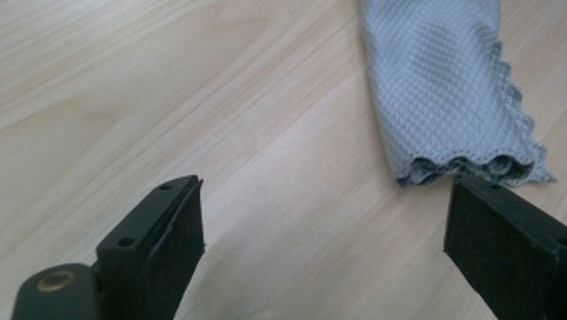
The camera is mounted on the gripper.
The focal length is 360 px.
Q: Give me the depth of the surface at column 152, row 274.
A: about 6.7 cm
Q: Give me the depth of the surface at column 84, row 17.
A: about 16.1 cm
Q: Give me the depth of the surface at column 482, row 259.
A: about 8.1 cm
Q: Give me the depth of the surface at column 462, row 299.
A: about 12.5 cm
